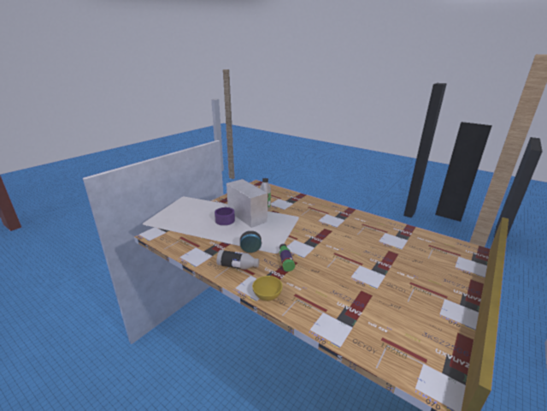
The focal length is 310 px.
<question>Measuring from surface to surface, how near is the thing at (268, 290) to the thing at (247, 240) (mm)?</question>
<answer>176</answer>
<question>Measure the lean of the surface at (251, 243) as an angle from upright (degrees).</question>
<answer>0</answer>
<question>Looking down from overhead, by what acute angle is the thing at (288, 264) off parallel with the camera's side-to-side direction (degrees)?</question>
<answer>81</answer>
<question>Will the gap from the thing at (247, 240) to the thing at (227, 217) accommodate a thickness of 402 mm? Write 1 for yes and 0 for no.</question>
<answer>0</answer>
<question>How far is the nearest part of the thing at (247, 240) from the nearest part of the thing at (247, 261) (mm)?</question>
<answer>49</answer>
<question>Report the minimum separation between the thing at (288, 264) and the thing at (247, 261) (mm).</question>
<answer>80</answer>
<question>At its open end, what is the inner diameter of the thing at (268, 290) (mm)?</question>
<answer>91</answer>
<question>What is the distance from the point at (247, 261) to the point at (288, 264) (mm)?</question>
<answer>144</answer>
